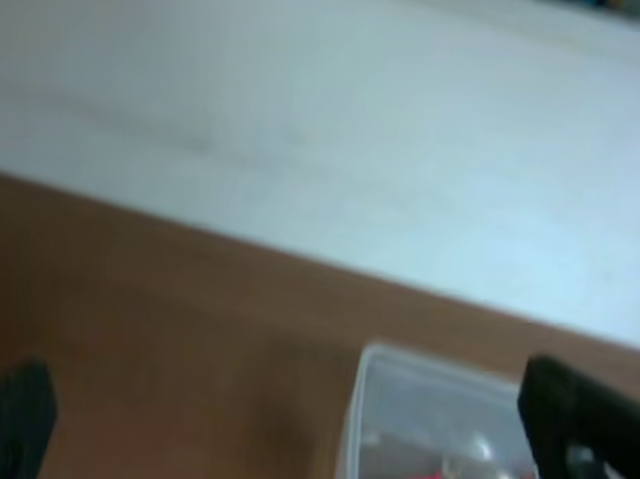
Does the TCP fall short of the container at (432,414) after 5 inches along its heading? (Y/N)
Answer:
Y
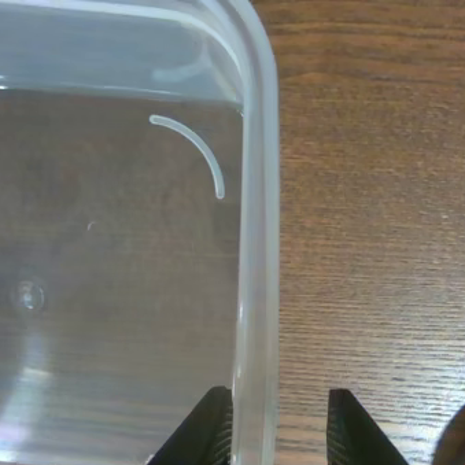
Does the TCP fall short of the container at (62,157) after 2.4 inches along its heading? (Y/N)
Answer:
Y
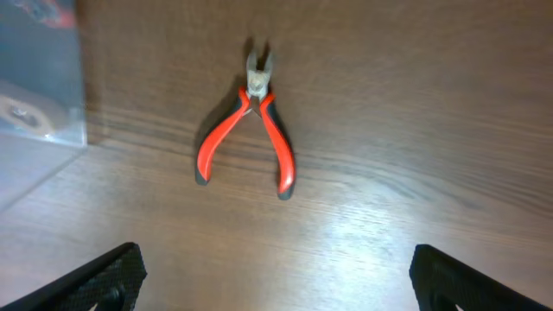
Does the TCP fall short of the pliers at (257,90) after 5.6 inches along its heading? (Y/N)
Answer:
N
